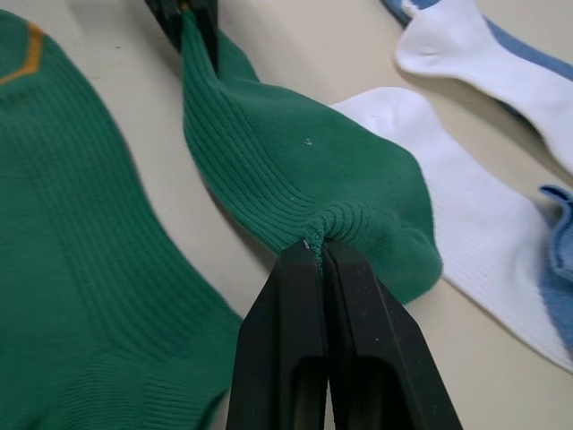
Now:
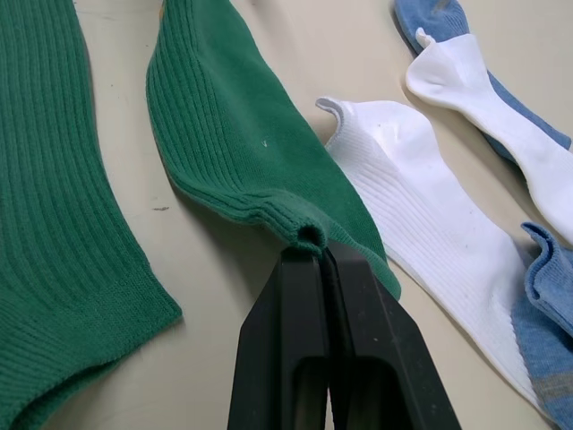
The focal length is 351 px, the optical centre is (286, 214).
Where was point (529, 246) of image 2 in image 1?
[554, 207]
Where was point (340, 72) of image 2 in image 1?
[325, 68]
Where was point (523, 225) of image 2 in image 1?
[541, 188]
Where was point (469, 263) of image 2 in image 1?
[486, 240]
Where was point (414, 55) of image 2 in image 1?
[402, 31]
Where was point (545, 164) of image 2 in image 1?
[564, 114]
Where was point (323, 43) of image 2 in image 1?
[304, 42]
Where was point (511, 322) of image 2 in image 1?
[539, 293]
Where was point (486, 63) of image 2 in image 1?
[488, 13]
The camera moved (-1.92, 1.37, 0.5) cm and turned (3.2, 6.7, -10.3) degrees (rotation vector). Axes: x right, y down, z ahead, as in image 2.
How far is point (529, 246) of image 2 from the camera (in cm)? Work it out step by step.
In image 1: (554, 207)
Lens distortion: small
With the camera's turn undone = (554, 207) rotated by (-3.2, -6.7, 10.3) degrees = (491, 267)
Disparity in x = 491 - 529 = -38 px
Pixels from centre = 491 - 286 = 205 px
Depth = (focal length · move right - pixels from centre · move ahead) / disparity = (351 · (-1.92) - 205 · 0.5) / (-38) = (-673.92 - 102.5) / (-38) = -776.42 / (-38) = 20.4 cm
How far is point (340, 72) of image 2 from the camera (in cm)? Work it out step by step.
In image 1: (325, 68)
Lens distortion: small
With the camera's turn undone = (325, 68) rotated by (-3.2, -6.7, 10.3) degrees = (307, 97)
Disparity in x = 307 - 340 = -33 px
Pixels from centre = 307 - 286 = 21 px
Depth = (focal length · move right - pixels from centre · move ahead) / disparity = (351 · (-1.92) - 21 · 0.5) / (-33) = (-673.92 - 10.5) / (-33) = -684.42 / (-33) = 20.7 cm
